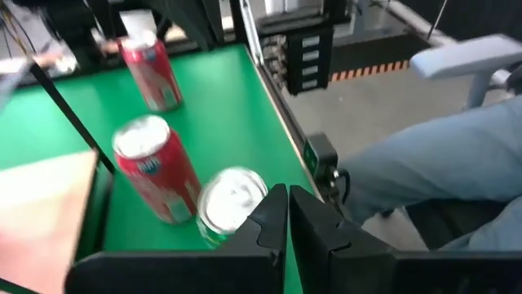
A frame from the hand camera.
If I put my fingers on the right side of the red Coca-Cola can near x=152, y=160, from the camera's view, are they between the red Coca-Cola can near x=152, y=160 and the green can near x=234, y=192? Yes
If a cloth were dragged sideways across the view toward the right, which would be the final one it met, the green can near x=234, y=192 or the red Coca-Cola can near x=152, y=160? The green can
